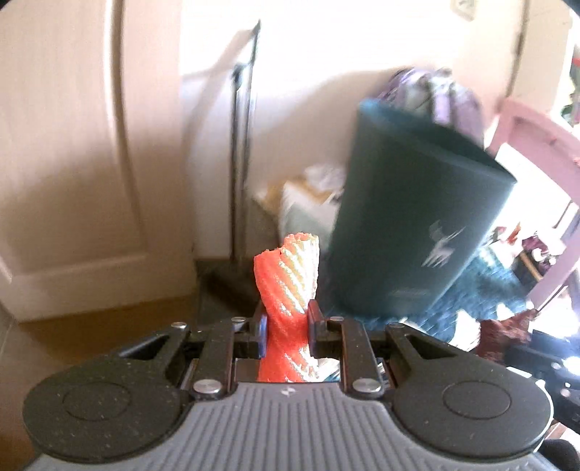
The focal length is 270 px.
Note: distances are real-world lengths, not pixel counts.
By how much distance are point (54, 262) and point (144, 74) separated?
58.3cm

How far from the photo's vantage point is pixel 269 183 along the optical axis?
759 mm

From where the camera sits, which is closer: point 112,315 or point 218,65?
point 218,65

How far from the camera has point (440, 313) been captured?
44.9 centimetres

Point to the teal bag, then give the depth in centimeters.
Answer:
[417,225], 29.3 centimeters

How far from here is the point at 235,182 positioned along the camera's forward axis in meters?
0.659

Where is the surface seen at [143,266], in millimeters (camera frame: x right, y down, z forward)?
(-424, 74, 725)

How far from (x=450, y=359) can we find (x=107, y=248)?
78.8cm

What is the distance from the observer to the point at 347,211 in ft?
1.280

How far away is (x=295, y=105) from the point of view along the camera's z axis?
24.38 inches

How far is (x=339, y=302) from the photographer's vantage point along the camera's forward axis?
1.442 feet

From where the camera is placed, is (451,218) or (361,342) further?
(451,218)

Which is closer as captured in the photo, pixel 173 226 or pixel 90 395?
pixel 90 395

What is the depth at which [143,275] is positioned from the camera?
74.7 cm

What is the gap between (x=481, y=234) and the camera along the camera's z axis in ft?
0.977

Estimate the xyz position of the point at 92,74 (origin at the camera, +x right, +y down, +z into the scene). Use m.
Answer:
(-0.384, -0.329, 0.353)

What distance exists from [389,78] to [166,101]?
1.799 ft

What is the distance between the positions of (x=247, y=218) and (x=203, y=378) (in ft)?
2.563
